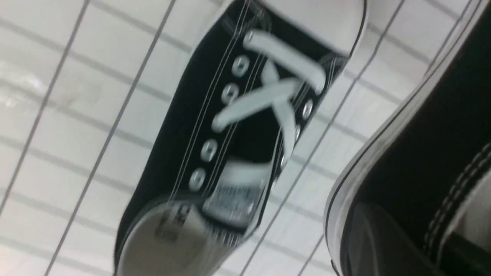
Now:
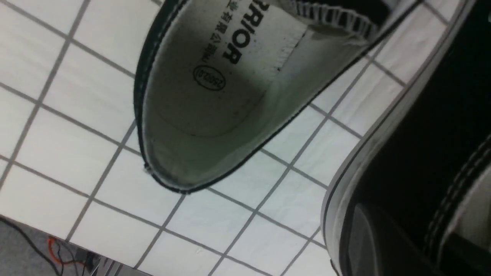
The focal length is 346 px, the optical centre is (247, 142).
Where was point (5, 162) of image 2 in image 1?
out of view
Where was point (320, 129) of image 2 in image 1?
[257, 250]
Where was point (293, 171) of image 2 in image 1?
out of view
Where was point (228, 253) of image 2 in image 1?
out of view
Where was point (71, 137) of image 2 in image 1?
out of view
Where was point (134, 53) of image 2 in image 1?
[116, 218]
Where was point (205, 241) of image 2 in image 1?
out of view
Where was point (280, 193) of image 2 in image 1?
out of view
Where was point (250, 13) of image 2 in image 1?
hidden
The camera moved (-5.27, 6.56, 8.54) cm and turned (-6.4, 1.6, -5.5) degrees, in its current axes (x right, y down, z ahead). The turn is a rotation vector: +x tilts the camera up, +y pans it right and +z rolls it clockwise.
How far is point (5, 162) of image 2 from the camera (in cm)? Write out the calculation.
In image 1: out of view, so can't triangulate
Depth by eye ≈ 20.1 cm
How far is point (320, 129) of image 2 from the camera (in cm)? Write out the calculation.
In image 1: (257, 250)
Lens distortion: small
Corrected for the turn = (257, 250) rotated by (6.4, -1.6, 5.5) degrees = (239, 209)
Shift in x = 239 - 320 = -81 px
Pixels from centre = 239 - 247 = -8 px
Depth = (focal length × move right - pixels from centre × move ahead) / shift = (346 × (-5.27) - (-8) × 8.54) / (-81) = (-1823.42 - (-68.32)) / (-81) = -1755.1 / (-81) = 21.7 cm
